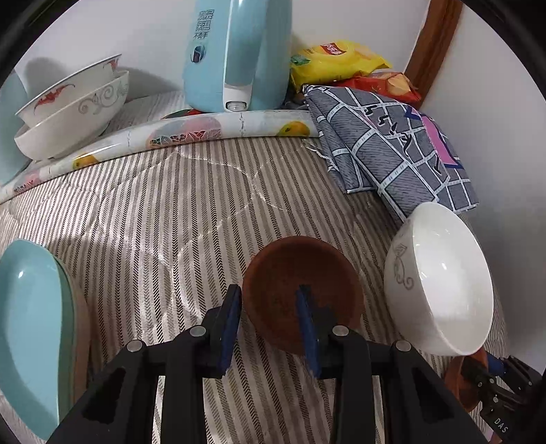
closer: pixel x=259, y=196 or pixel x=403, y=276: pixel x=403, y=276
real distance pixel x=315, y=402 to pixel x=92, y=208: 24.4 centimetres
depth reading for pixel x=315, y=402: 9.9 centimetres
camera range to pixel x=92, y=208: 14.8 centimetres
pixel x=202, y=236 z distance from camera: 15.4 centimetres
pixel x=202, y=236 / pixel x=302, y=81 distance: 26.3 centimetres
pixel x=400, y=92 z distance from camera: 22.8 centimetres
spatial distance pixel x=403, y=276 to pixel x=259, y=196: 13.1 centimetres
